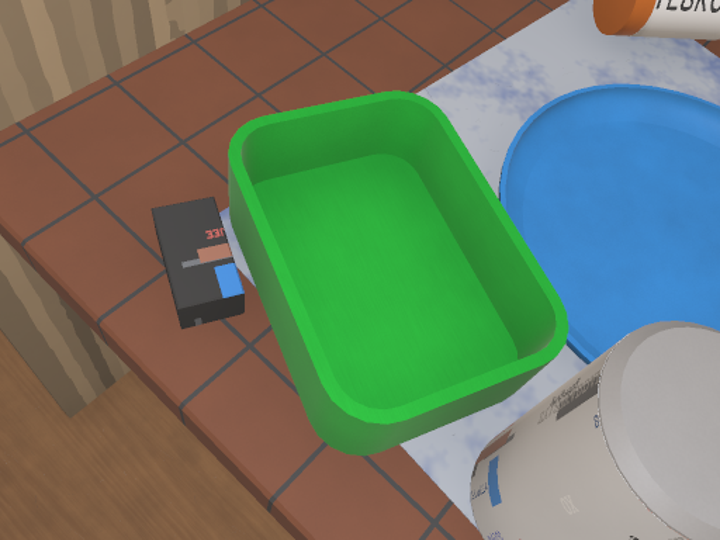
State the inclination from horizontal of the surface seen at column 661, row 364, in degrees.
0
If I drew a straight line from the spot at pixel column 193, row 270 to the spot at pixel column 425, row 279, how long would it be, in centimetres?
11.4
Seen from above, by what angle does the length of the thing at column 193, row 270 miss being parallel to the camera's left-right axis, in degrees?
69
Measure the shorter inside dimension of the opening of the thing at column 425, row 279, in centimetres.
10.2
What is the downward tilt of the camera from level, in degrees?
58
